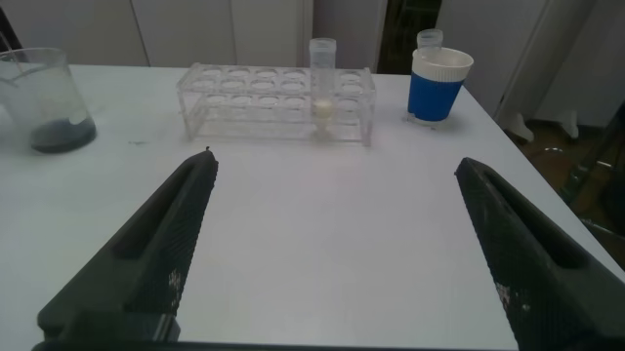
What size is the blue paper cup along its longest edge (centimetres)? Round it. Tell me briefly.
Judging from the image, the blue paper cup is about 10 cm long.
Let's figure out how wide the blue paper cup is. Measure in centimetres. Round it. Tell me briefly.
The real width of the blue paper cup is roughly 6 cm.
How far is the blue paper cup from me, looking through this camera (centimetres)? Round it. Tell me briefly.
The blue paper cup lies at roughly 40 cm from the camera.
